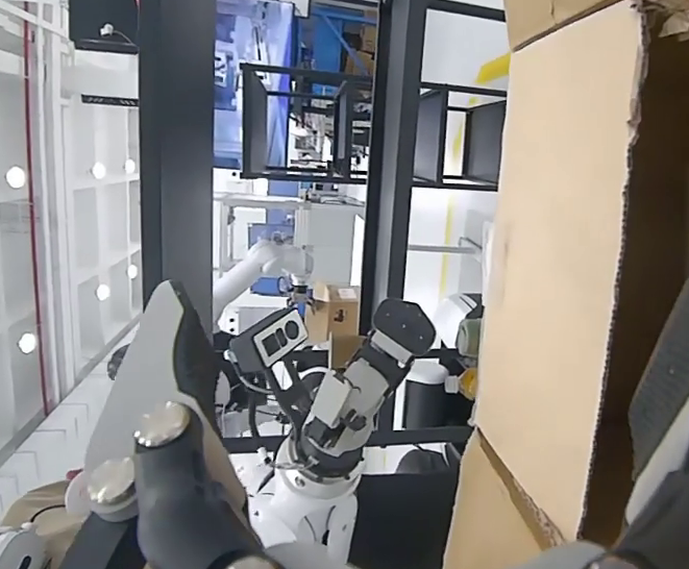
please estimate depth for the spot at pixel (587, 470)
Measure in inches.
From the look of it, the spot at pixel (587, 470) is 7.9 in from the camera.

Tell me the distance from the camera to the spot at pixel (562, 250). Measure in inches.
The photo places the spot at pixel (562, 250) at a depth of 8.3 in.

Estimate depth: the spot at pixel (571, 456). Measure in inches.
In camera coordinates, the spot at pixel (571, 456) has a depth of 8.3 in.

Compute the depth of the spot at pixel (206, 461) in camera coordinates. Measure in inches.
In this image, the depth of the spot at pixel (206, 461) is roughly 3.3 in.

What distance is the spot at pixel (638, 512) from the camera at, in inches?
The spot at pixel (638, 512) lies at roughly 2.6 in from the camera.

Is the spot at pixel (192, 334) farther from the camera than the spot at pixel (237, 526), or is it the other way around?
Of the spot at pixel (192, 334) and the spot at pixel (237, 526), the more remote from the camera is the spot at pixel (192, 334).

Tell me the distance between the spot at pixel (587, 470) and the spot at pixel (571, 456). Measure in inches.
The real-world distance between the spot at pixel (587, 470) and the spot at pixel (571, 456) is approximately 0.4 in.

